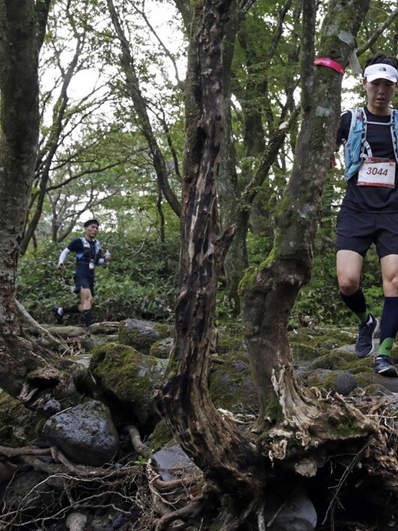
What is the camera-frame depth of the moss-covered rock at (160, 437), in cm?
464.8
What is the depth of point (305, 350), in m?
6.23
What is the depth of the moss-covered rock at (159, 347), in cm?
635.5
